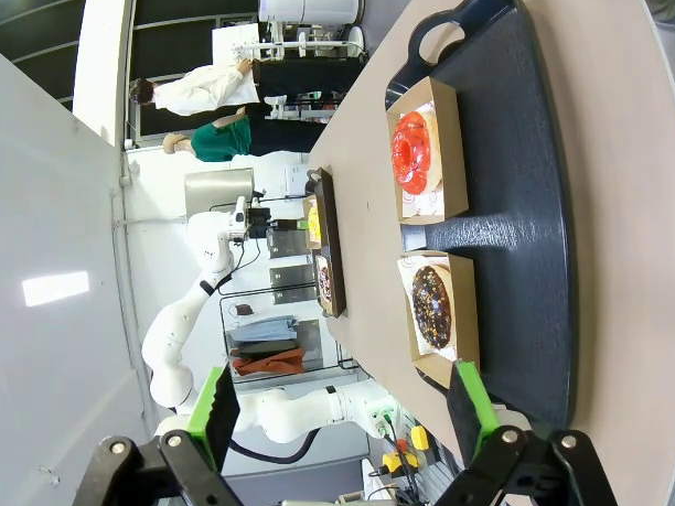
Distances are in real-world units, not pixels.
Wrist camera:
Q: how far apart pixel column 495, row 226 and pixel column 145, row 198
A: About 4.78m
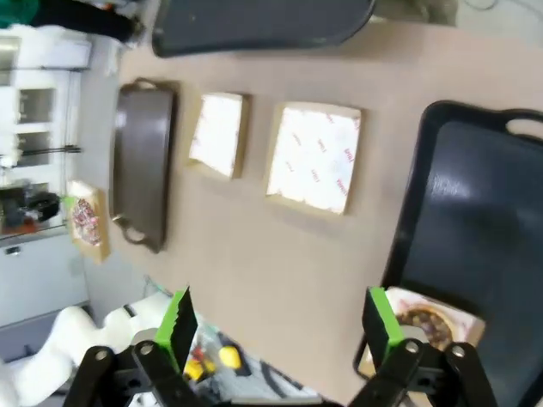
Q: how far apart pixel column 410, row 284 and pixel column 30, row 332
A: About 4.71m
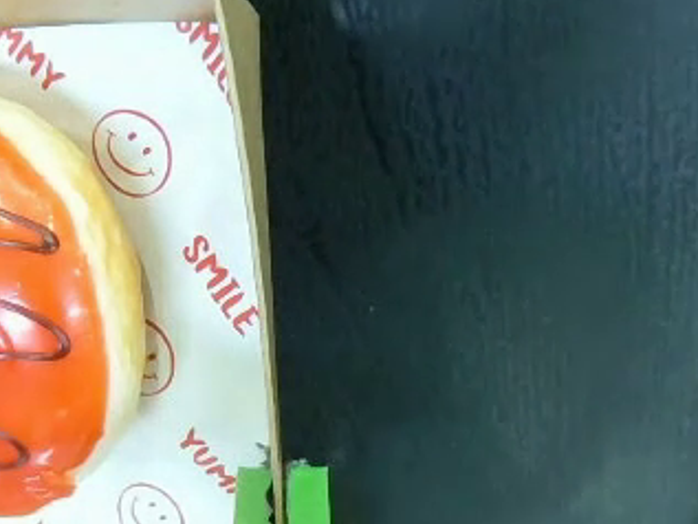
Q: how far apart pixel column 304, row 208 and pixel column 659, row 430
A: About 0.13m
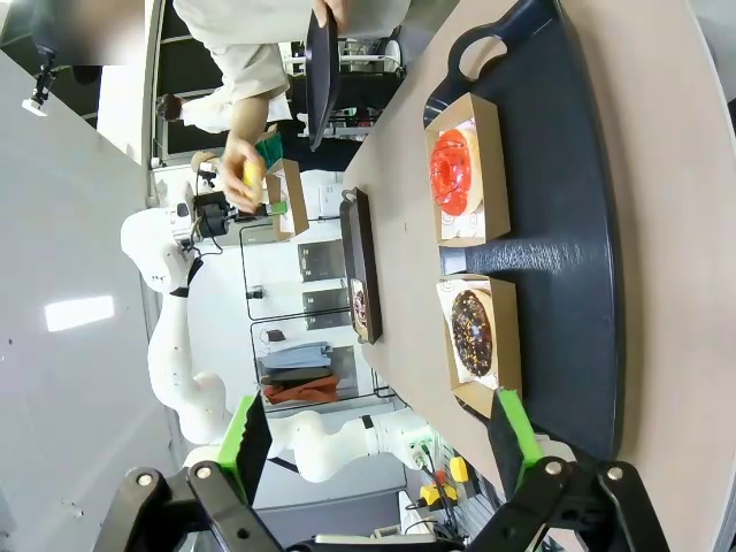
Q: how far apart pixel column 553, row 408 and pixel column 317, row 418
A: About 0.93m
